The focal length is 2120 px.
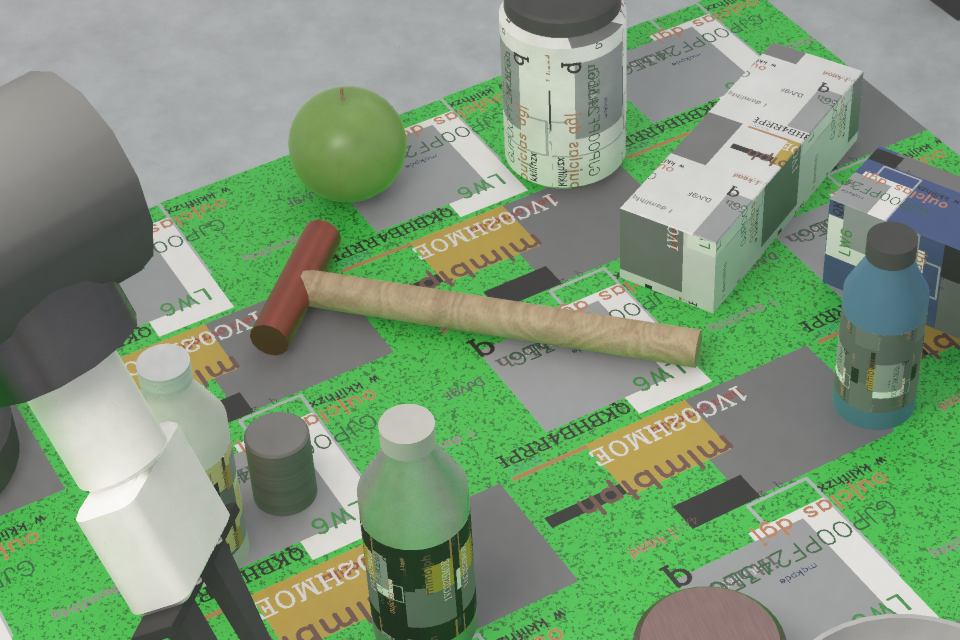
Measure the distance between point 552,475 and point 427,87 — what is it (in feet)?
5.529

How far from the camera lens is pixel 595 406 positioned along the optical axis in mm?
1354

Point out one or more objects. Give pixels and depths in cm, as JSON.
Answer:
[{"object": "box", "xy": [739, 176], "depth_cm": 142.0}]

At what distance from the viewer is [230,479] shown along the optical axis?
48.13 inches

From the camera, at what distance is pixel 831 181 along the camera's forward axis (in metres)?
1.511

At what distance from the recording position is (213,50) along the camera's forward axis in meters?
3.027

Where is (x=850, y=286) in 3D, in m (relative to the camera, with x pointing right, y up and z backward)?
(0.223, 0.020, -1.277)

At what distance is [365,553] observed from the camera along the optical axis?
117.2 centimetres

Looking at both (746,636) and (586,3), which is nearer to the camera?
(746,636)

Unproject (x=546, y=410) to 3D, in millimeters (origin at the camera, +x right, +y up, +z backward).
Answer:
(42, -58, -1353)

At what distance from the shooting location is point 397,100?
292.0 cm

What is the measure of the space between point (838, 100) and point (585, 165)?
0.182 meters

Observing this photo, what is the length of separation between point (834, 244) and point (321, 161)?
35.5 centimetres

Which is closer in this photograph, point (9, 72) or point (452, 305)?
point (452, 305)

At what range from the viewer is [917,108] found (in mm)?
2856

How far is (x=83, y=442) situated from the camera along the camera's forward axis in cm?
95.6

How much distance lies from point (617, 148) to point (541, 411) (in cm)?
24.7

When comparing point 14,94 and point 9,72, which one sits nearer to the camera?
point 14,94
